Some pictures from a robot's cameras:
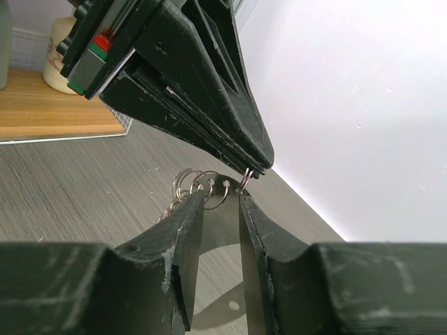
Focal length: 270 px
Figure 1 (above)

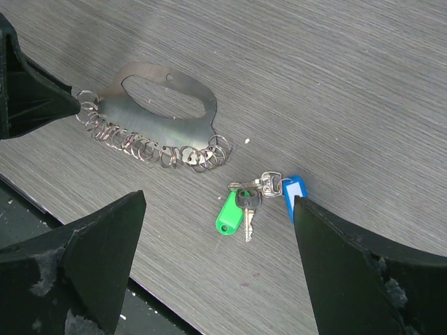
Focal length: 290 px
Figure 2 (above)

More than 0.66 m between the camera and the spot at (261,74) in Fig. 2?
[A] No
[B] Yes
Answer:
[A]
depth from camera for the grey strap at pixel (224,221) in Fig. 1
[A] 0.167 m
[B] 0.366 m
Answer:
[A]
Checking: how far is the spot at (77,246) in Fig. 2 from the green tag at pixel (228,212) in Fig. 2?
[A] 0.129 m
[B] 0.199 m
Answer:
[B]
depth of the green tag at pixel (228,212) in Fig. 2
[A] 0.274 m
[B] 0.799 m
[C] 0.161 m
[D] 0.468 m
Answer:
[A]
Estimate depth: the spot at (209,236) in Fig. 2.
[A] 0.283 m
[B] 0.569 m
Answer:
[A]
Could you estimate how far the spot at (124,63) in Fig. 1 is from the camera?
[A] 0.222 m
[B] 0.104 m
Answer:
[B]
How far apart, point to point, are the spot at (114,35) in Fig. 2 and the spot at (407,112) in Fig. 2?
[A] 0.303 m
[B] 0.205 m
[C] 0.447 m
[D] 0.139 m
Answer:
[A]
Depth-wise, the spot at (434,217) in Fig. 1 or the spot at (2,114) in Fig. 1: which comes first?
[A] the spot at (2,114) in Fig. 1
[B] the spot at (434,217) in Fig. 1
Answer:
[A]
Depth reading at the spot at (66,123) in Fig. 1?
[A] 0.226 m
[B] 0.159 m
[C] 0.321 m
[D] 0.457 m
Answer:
[D]
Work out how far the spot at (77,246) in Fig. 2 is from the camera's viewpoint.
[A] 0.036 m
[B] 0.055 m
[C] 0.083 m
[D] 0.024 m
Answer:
[C]
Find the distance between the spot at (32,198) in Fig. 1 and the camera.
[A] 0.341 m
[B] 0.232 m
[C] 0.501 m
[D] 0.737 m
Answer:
[A]
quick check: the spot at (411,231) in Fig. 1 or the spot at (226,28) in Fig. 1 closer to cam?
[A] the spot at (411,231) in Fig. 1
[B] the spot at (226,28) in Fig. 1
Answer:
[B]
